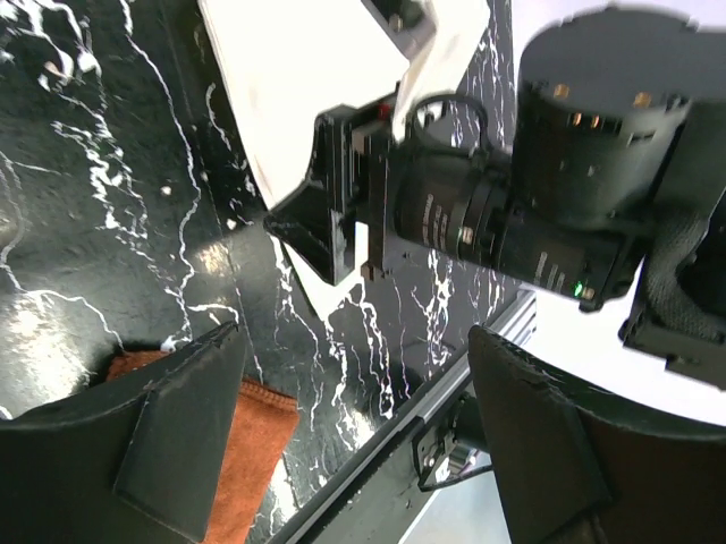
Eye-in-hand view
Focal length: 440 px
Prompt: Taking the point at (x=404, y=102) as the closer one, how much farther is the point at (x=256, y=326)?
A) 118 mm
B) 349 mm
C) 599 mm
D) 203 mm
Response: A

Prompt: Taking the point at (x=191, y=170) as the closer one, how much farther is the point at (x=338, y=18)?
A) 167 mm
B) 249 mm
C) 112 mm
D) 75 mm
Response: D

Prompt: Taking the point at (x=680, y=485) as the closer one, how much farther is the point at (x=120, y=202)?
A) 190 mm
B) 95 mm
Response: A

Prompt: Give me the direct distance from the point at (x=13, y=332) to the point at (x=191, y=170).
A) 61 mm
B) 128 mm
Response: B

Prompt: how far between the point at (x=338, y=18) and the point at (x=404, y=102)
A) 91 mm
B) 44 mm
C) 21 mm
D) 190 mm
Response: D

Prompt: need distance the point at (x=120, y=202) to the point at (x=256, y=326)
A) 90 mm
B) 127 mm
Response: B

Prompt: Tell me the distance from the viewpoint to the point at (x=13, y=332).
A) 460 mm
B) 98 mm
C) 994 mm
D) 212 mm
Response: D

